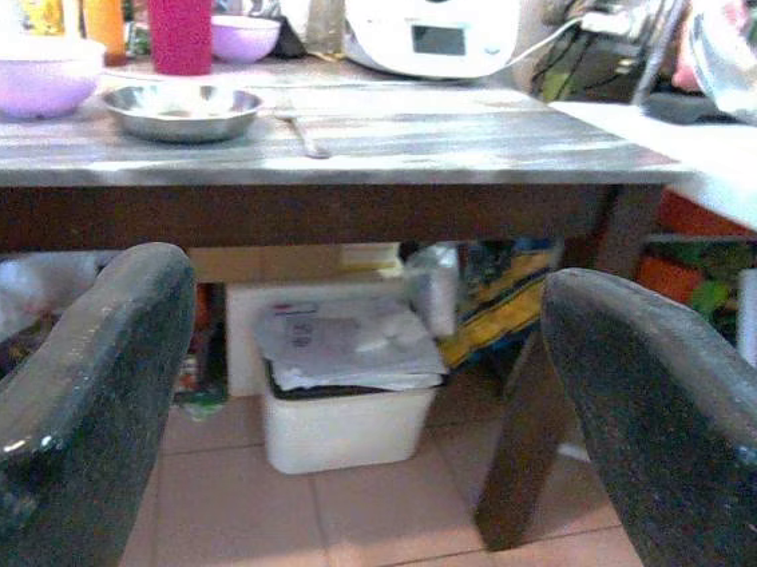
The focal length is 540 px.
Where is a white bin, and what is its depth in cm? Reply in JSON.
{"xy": [318, 433], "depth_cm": 97.7}
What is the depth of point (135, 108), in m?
0.558
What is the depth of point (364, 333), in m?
0.995
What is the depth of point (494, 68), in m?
0.878
